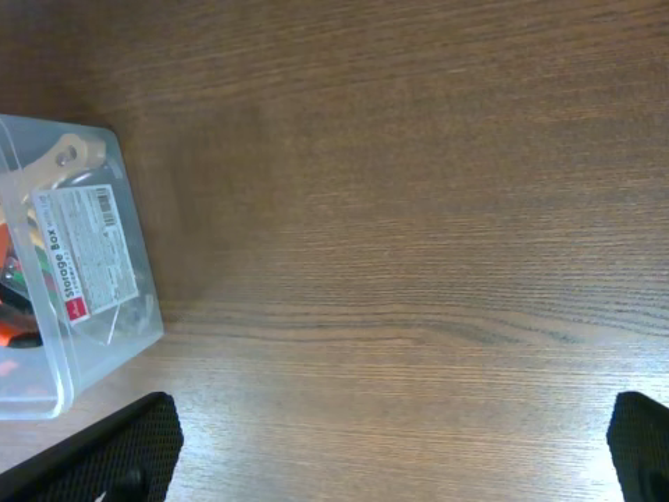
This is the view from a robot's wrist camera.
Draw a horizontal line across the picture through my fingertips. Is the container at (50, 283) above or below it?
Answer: above
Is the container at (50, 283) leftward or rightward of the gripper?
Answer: left
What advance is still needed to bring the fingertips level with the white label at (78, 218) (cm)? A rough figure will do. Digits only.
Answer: 19
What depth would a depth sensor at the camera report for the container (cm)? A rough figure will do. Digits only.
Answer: 25
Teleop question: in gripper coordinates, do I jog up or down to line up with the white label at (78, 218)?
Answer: down
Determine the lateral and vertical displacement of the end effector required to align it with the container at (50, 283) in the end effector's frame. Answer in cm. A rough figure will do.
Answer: 19 to the left, 5 down
